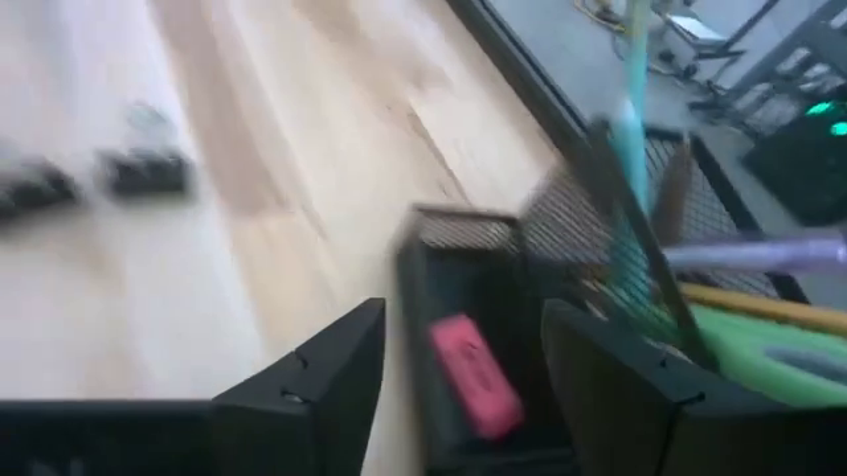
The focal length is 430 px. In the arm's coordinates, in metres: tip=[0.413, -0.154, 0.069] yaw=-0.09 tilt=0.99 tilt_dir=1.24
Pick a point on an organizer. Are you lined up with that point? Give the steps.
Organizer: at (556, 251)
Spot straight below the gripper: (381, 389)
Offset right in the image ~ 0.063 m
Offset up in the image ~ 0.055 m
Image right, in the arm's axes = (cos(yaw), sin(yaw)) = (cos(-0.09), sin(-0.09)) = (0.996, -0.090)
Image up, in the arm's axes = (-sin(yaw), cos(yaw)) = (0.090, 0.996)
Move = offset right * image right + offset up * image up = 0.063 * (0.996, -0.090) + 0.055 * (0.090, 0.996) = (0.068, 0.049) m
Goal = tip + move = (0.413, -0.154) + (0.068, 0.049) = (0.481, -0.105) m
Length of the move = sqrt(0.068**2 + 0.049**2) = 0.084 m
Lined up (within 0.02 m)? 0.084 >= 0.02, so no
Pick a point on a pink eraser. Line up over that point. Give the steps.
Pink eraser: at (469, 378)
Spot straight below the gripper: (381, 389)
Offset right in the image ~ 0.036 m
Offset up in the image ~ 0.007 m
Image right, in the arm's axes = (cos(yaw), sin(yaw)) = (cos(-0.09), sin(-0.09)) = (0.996, -0.090)
Image up, in the arm's axes = (-sin(yaw), cos(yaw)) = (0.090, 0.996)
Move = offset right * image right + offset up * image up = 0.036 * (0.996, -0.090) + 0.007 * (0.090, 0.996) = (0.036, 0.004) m
Goal = tip + move = (0.413, -0.154) + (0.036, 0.004) = (0.449, -0.150) m
Length of the move = sqrt(0.036**2 + 0.004**2) = 0.036 m
Lined up before moving (within 0.02 m)? 0.036 >= 0.02, so no
